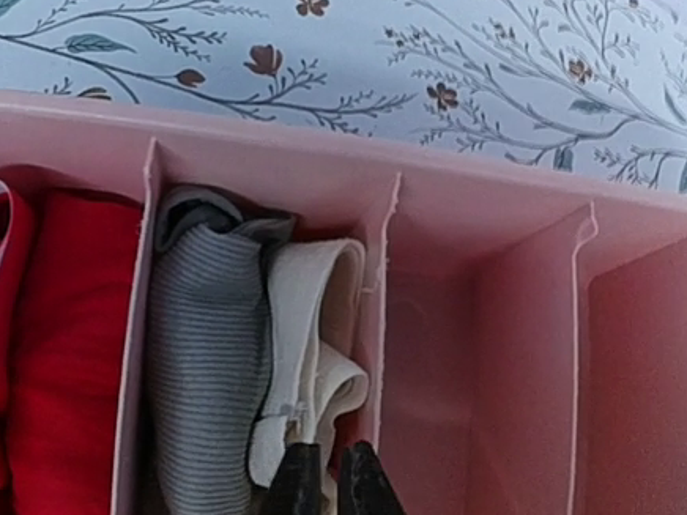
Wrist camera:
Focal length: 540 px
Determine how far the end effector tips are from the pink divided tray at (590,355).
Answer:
My estimate: 15.4 cm.
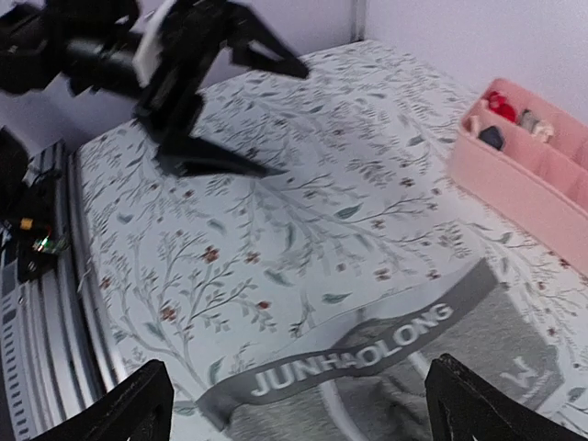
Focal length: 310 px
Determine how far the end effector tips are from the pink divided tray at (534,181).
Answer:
My estimate: 33.3 cm.
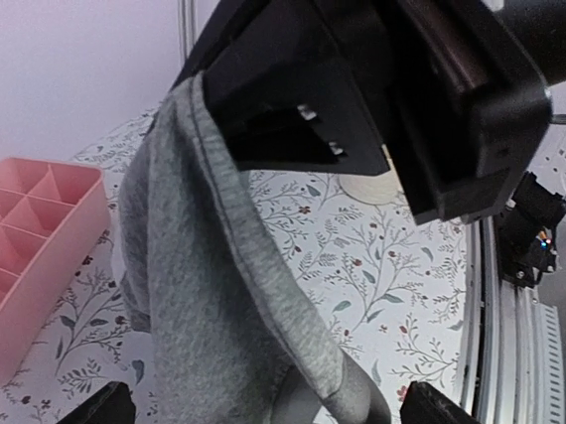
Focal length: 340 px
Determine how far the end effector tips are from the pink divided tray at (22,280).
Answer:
My estimate: 30.7 cm.
